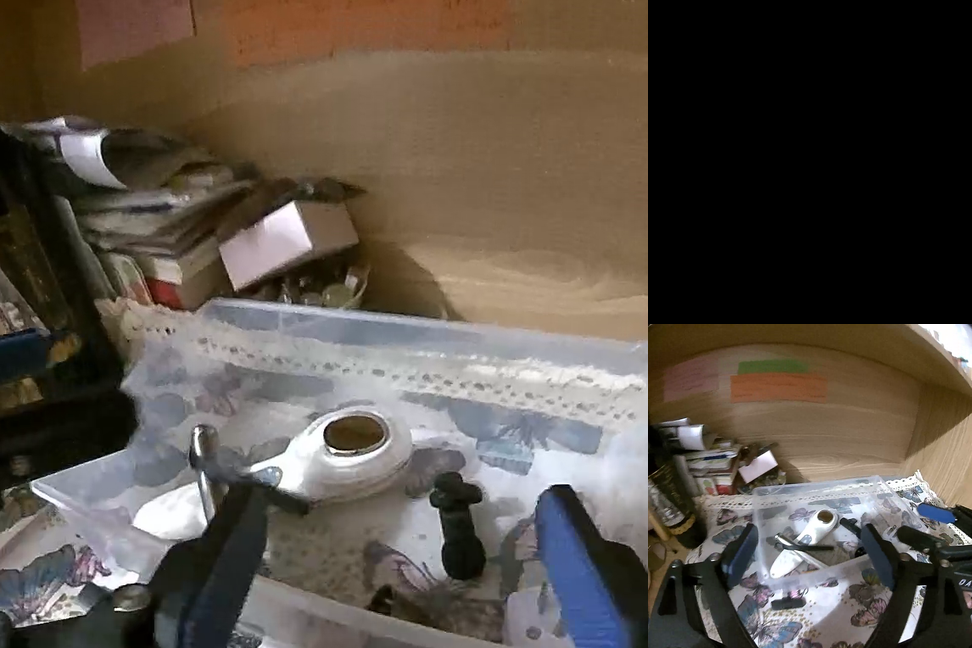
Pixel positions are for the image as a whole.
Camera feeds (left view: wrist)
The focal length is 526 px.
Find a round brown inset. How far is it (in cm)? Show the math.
Pixel: (357, 447)
Opposite edges: (323, 434), (388, 434)
Size in the image = 388 - 323 = 65 px
True size ≈ 3.1 cm
Distance from the camera = focal length × true size / size in the image = 526 × 3.1 / 65 = 25.1 cm
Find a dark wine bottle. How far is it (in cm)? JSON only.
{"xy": [6, 213], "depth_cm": 25.7}
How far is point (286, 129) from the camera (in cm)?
35.5
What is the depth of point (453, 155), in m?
0.327
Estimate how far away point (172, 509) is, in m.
0.242
